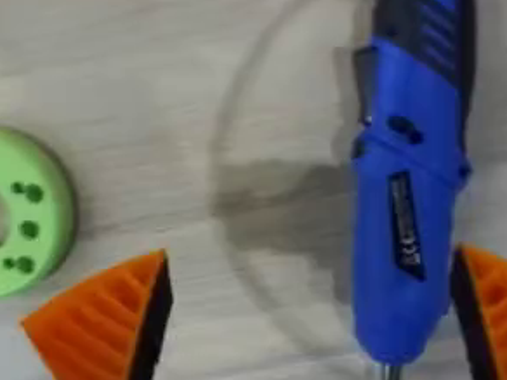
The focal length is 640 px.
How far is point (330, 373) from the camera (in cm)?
35.4
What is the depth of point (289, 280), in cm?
34.3
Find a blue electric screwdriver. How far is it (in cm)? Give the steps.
Position in the image: (408, 143)
Edge pixels: (353, 161), (469, 167)
Apparent size = sqrt((469 - 353)**2 + (167 - 161)**2) = 116 px
Real size ~ 5.3 cm
Distance from the camera = focal length * real size / apparent size = 640 * 5.3 / 116 = 29.2 cm
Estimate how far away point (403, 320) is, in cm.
29.8
